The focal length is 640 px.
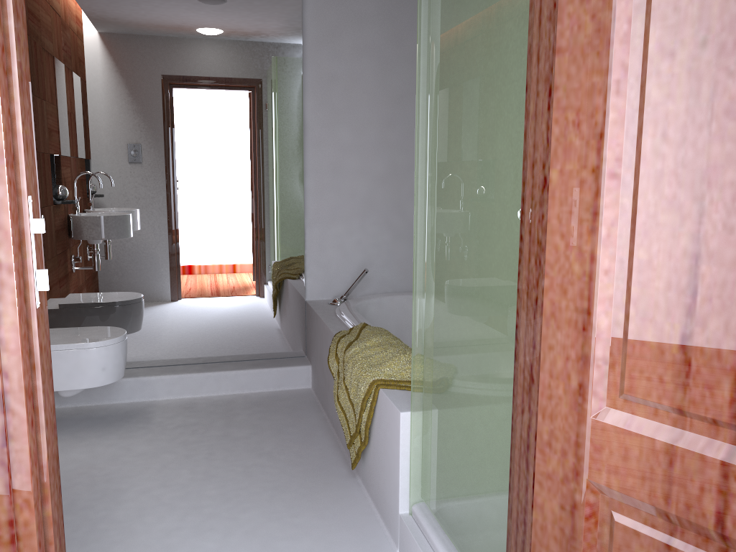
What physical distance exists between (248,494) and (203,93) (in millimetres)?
2019

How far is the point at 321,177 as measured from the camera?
11.5 ft

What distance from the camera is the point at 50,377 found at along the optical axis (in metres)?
0.84

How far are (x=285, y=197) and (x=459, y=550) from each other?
224 centimetres

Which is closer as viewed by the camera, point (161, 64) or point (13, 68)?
point (13, 68)

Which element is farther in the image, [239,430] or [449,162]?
[239,430]

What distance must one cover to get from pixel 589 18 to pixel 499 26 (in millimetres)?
553

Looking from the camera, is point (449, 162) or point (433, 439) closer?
point (449, 162)

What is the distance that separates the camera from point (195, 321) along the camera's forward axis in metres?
3.43

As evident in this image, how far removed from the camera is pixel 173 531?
2077mm

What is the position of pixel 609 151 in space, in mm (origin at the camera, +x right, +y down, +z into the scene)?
(306, -158, 810)

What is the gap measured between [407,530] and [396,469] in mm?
178

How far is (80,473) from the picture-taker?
2479mm

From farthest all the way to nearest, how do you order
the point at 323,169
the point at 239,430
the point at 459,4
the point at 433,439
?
the point at 323,169
the point at 239,430
the point at 433,439
the point at 459,4

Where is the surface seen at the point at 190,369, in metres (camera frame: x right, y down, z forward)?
(-0.94, 0.50, 3.38)

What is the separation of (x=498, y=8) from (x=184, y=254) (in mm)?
2425

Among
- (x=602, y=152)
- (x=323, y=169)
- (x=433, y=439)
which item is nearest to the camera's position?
(x=602, y=152)

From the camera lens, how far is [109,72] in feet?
10.3

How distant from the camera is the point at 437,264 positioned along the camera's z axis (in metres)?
1.73

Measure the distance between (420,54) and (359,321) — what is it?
4.78 ft

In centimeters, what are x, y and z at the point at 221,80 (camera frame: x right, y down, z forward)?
(-76, -100, 328)

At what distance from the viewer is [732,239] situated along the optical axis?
0.71m

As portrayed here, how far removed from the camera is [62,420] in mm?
3003
